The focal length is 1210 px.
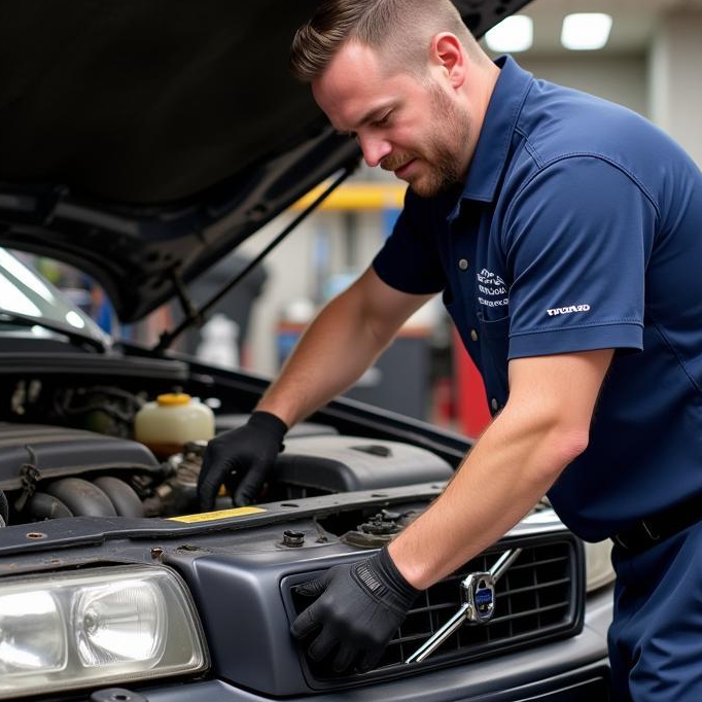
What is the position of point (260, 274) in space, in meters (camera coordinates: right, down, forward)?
(-0.84, -0.72, 11.28)

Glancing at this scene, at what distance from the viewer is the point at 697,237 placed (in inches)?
67.4

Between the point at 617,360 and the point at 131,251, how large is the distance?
4.98ft

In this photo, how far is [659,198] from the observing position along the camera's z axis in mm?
1660

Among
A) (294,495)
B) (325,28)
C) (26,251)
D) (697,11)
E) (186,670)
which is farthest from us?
(697,11)

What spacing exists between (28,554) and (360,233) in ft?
50.6

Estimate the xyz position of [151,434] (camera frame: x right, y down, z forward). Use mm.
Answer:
(-426, 179, 2563)

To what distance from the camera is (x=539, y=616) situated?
6.22ft

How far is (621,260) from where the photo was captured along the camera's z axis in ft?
5.13

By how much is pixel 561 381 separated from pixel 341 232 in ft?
50.6

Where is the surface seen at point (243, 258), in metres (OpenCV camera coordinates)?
(-1.03, -0.88, 11.51)

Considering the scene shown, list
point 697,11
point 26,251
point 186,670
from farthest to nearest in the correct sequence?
point 697,11 → point 26,251 → point 186,670

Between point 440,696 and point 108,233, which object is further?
point 108,233

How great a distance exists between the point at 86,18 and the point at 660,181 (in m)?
1.05

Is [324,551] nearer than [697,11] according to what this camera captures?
Yes

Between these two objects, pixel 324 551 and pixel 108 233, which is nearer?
pixel 324 551

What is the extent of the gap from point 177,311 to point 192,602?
20.9ft

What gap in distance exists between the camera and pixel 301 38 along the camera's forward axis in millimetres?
1808

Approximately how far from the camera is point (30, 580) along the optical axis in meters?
1.47

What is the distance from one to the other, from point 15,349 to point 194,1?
0.92 m

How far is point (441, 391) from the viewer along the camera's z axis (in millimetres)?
13465

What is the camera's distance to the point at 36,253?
282 cm

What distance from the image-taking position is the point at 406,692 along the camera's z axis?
1.60m
